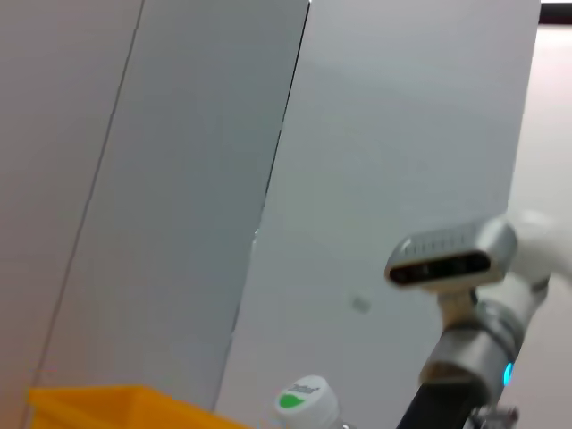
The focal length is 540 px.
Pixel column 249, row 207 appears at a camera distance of 35 inches.
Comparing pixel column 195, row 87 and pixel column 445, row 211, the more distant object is pixel column 445, row 211.
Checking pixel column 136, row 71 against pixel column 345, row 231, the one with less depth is pixel column 136, row 71.
